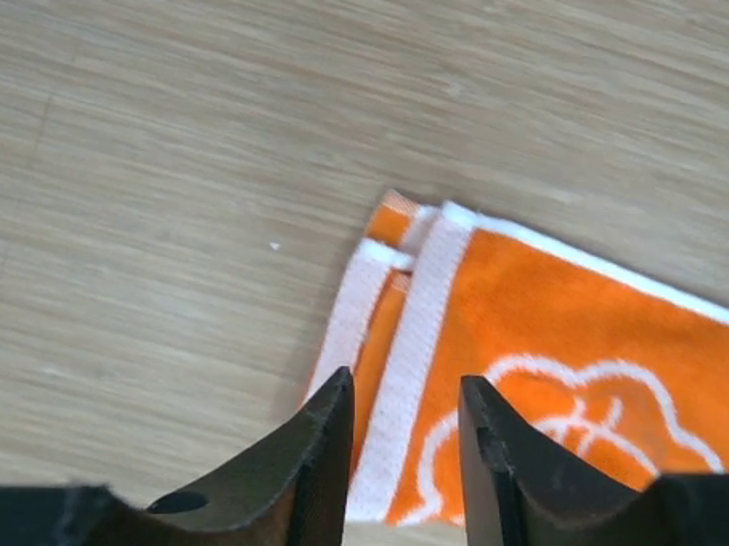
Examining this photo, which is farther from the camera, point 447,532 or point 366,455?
point 447,532

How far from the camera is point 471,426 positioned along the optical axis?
0.106 meters

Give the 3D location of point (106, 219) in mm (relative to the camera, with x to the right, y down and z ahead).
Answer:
(-107, -22, 276)

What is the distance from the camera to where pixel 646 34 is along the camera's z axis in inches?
9.58

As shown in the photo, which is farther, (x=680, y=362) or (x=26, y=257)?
(x=26, y=257)

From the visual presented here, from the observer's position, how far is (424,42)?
0.827 ft

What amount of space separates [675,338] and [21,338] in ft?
0.928

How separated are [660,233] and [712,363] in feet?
0.192

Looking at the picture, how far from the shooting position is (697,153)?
0.816 feet

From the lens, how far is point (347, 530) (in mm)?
294

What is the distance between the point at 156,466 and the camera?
0.296 m

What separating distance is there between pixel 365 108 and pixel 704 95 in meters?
0.136

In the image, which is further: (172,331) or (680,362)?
(172,331)

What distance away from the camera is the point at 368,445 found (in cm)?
25.2

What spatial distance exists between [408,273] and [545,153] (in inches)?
2.92

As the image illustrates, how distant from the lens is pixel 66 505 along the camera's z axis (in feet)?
0.115

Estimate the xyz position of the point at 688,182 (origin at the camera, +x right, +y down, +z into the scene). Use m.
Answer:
(0.134, -0.038, 0.251)

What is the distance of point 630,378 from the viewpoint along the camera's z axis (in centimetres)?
25.0

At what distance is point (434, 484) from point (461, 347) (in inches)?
2.18

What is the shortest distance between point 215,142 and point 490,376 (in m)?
0.147

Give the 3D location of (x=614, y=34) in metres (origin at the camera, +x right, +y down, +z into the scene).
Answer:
(0.098, -0.094, 0.244)
